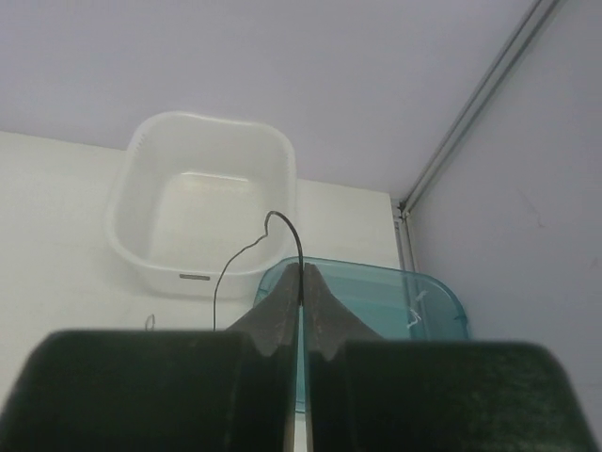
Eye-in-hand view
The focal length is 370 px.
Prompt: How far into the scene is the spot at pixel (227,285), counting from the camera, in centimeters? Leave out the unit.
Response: 60.2

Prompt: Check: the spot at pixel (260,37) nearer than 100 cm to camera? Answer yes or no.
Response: yes

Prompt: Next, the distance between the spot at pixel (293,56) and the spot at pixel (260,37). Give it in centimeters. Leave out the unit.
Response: 6.4

